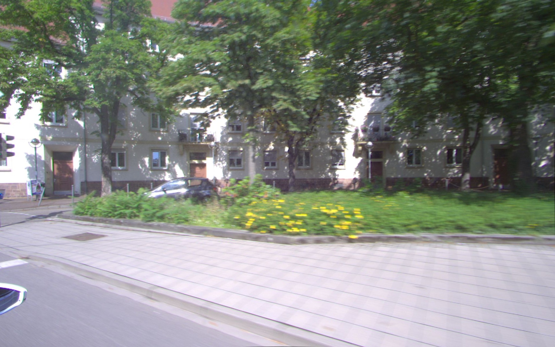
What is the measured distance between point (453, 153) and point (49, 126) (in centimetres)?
3362

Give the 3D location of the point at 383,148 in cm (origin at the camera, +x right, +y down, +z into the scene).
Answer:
(909, -248, 2447)

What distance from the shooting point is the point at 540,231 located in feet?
17.3

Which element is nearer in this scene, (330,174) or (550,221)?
(550,221)

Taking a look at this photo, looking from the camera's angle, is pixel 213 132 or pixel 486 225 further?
pixel 213 132

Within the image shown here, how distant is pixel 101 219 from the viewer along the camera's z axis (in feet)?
30.1

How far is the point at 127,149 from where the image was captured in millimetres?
22132

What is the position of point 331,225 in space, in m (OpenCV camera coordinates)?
(1.08, 0.89, 5.71)

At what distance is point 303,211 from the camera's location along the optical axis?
6.03m

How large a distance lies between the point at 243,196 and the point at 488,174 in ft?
72.7

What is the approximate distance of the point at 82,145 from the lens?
68.4ft

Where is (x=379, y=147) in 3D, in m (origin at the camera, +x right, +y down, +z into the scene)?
(8.76, -2.64, 24.53)

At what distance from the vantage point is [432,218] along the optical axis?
5706mm

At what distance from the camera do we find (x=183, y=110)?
7.89 metres

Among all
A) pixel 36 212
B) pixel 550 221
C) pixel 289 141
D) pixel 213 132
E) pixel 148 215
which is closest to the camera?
pixel 550 221

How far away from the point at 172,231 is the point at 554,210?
28.1ft

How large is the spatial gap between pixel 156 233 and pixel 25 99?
1447 centimetres

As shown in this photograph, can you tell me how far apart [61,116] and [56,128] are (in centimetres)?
131

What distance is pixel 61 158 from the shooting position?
20.9 meters

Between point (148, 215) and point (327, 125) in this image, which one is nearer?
point (148, 215)

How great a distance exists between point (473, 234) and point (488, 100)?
20.5ft

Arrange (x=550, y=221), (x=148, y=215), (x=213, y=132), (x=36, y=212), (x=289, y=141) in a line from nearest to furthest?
(x=550, y=221) < (x=148, y=215) < (x=36, y=212) < (x=289, y=141) < (x=213, y=132)

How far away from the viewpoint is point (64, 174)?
21.0 metres
